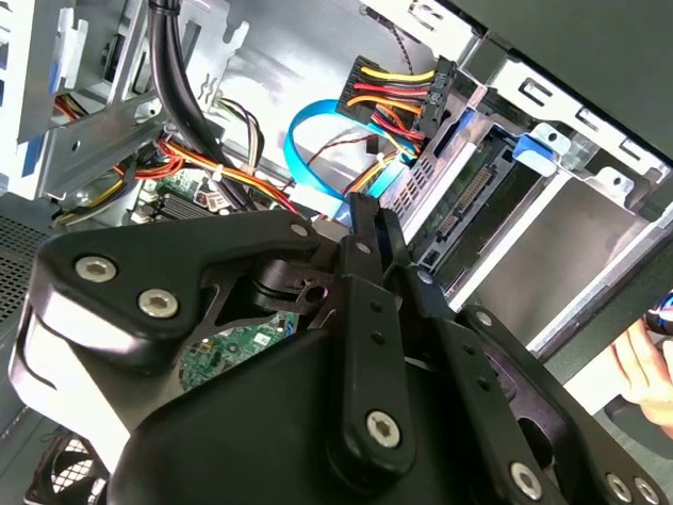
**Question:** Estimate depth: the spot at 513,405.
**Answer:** Looks like 10.6 centimetres.

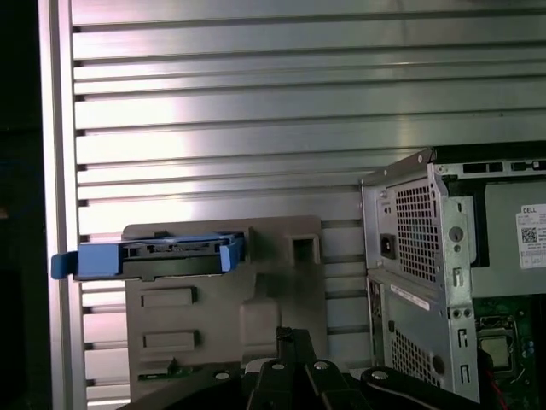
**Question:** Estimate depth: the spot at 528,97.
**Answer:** Looks like 39.4 centimetres.

